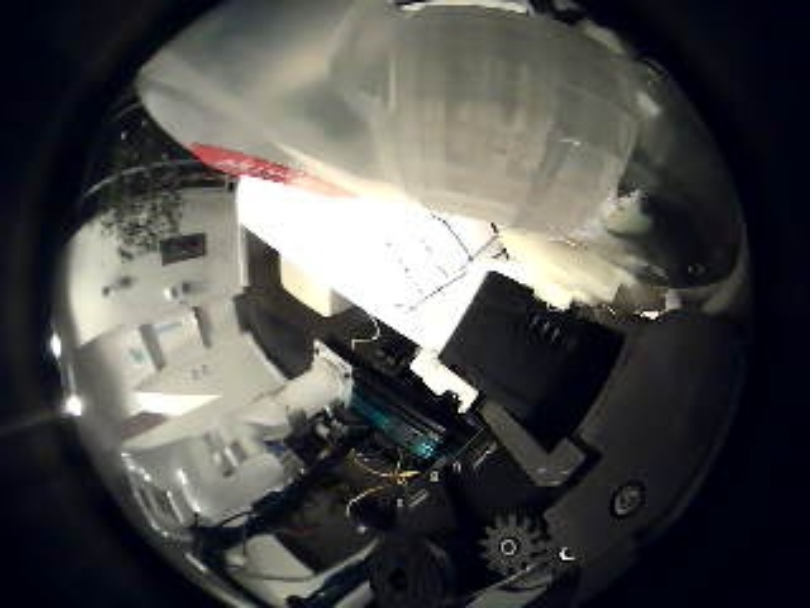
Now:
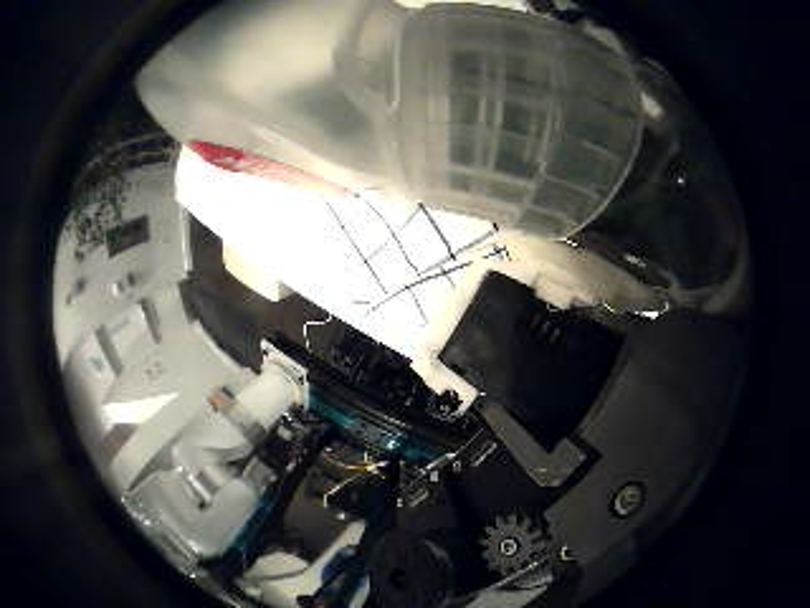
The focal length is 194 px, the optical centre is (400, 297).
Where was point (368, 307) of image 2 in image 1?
[406, 308]
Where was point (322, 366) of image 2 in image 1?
[365, 363]
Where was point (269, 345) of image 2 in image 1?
[321, 345]
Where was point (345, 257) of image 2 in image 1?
[388, 263]
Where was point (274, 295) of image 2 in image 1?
[326, 307]
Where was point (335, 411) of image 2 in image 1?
[374, 410]
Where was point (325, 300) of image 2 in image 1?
[367, 302]
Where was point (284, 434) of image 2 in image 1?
[322, 431]
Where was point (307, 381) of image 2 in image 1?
[352, 378]
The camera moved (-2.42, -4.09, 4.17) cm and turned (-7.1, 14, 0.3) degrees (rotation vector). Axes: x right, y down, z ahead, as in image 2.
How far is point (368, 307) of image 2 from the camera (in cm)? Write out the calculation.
Same point in image 1: (406, 308)
Lens distortion: small
Without the rotation = (406, 308) rotated by (7.1, -14, -0.3) degrees = (358, 284)
Parallax in y = 284 − 307 = -23 px
Pixels from centre = 284 − 297 = -13 px
Depth = (focal length × move down − pixels from centre × move ahead) ÷ parallax = (194 × (-4.09) − (-13) × 4.17) ÷ (-23) = (-793.46 − (-54.21)) ÷ (-23) = -739.25 ÷ (-23) = 32.1 cm
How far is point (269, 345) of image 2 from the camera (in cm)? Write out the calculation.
Same point in image 1: (321, 345)
Lens distortion: too large to triangulate
Depth by eye ≈ 36.7 cm
